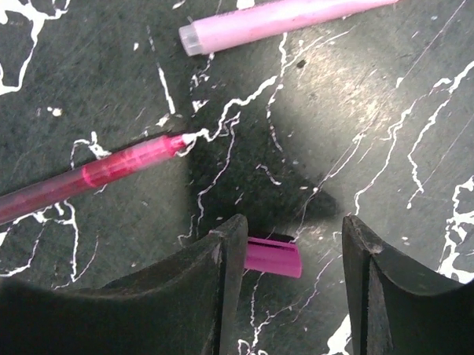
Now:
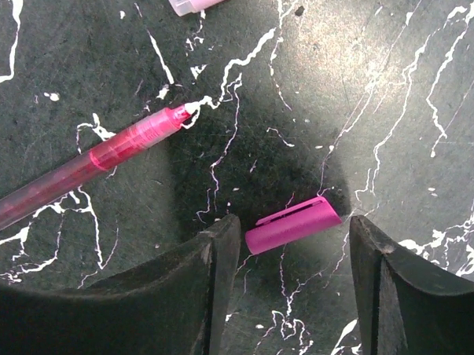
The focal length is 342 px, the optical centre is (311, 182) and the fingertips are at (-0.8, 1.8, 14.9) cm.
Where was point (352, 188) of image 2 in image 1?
[330, 229]
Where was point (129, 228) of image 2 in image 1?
[108, 245]
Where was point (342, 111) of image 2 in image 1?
[329, 157]
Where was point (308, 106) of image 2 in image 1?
[298, 149]
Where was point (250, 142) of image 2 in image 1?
[239, 176]
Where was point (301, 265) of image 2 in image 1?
[273, 298]
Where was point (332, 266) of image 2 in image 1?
[302, 301]
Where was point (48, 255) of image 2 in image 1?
[21, 262]
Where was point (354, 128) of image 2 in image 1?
[338, 174]
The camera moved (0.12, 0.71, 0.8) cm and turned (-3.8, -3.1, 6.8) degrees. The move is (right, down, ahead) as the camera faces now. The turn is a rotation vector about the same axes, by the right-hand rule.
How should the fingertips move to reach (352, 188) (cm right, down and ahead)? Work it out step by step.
Match in image 1: (330, 229)
Lens distortion: small
Without the rotation = (330, 229) rotated by (3.8, 3.1, -6.8) degrees = (353, 203)
Parallax in y = 203 - 188 = 15 px
Pixels from centre = 203 - 182 = 21 px
Depth = (focal length * move down - pixels from centre * move ahead) / parallax = (342 * 0.71 - 21 * 0.8) / 15 = (242.82 - 16.8) / 15 = 226.02 / 15 = 15.1 cm
Right of the camera = (x - centre x) * depth / focal length = (352 - 311) * 15.1 / 342 = 1.8 cm
Down from the camera = (y - centre y) * depth / focal length = (188 - 182) * 15.1 / 342 = 0.3 cm
From the fingertips = (right, down, depth) - fingertips = (1.8, 0.3, 15.1) - (-0.8, 1.8, 14.9) = (2.6, -1.5, 0.2) cm
Would closing now pinch that exact spot? maybe
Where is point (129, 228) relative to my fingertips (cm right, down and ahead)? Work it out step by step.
Match in image 1: (108, 245)
Lens distortion: small
Without the rotation = (108, 245) rotated by (3.8, 3.1, -6.8) degrees = (142, 242)
Parallax in y = 242 - 228 = 14 px
Pixels from centre = 242 - 182 = 60 px
Depth = (focal length * move down - pixels from centre * move ahead) / parallax = (342 * 0.71 - 60 * 0.8) / 14 = (242.82 - 48) / 14 = 194.82 / 14 = 13.9 cm
Right of the camera = (x - centre x) * depth / focal length = (129 - 311) * 13.9 / 342 = -7.4 cm
Down from the camera = (y - centre y) * depth / focal length = (228 - 182) * 13.9 / 342 = 1.9 cm
From the fingertips = (right, down, depth) - fingertips = (-7.4, 1.9, 13.9) - (-0.8, 1.8, 14.9) = (-6.6, 0.1, -1.0) cm
Would closing now pinch that exact spot? no
